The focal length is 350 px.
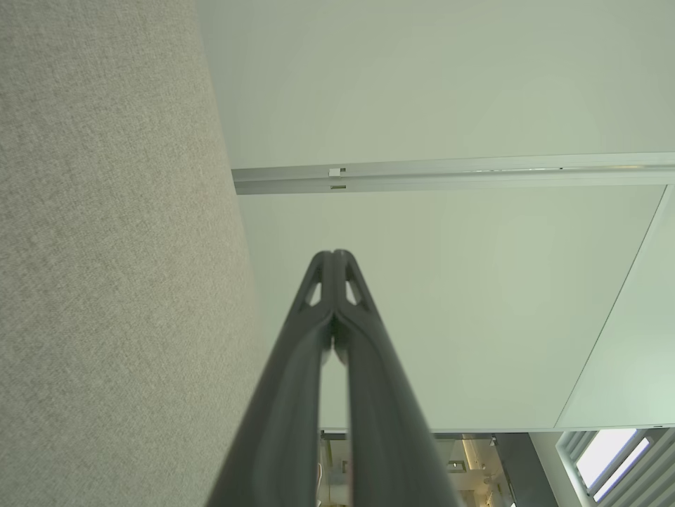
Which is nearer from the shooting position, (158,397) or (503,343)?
(158,397)

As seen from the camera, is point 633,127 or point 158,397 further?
point 633,127

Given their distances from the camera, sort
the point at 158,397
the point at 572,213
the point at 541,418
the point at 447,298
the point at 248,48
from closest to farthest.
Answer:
the point at 158,397 → the point at 248,48 → the point at 572,213 → the point at 447,298 → the point at 541,418

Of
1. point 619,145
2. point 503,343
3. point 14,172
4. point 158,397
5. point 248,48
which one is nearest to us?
point 14,172

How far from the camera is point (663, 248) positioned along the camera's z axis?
79.0cm

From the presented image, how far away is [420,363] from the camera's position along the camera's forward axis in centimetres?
104.5

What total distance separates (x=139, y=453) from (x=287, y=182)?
61.3cm

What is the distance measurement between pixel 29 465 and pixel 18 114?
0.160 m

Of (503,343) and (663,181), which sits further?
(503,343)

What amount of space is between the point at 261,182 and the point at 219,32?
29.7 cm

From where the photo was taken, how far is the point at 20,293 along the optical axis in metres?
0.142

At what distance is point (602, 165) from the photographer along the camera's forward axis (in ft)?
2.249

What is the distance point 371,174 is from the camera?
2.395 feet

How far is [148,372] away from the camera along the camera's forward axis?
9.15 inches

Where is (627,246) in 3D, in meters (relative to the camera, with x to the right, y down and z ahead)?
(0.672, -0.016, 0.791)

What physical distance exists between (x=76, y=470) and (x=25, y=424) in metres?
0.048

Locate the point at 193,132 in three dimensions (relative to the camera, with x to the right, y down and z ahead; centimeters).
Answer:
(-13.2, -11.2, 30.4)

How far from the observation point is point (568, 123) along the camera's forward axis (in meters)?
0.648

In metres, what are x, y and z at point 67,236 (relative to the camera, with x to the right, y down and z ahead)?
(-0.138, -0.008, 0.166)

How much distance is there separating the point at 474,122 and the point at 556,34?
188 millimetres

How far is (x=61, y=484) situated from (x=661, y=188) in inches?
40.15

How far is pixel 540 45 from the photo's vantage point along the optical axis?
0.579 m

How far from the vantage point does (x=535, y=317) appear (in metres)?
0.922
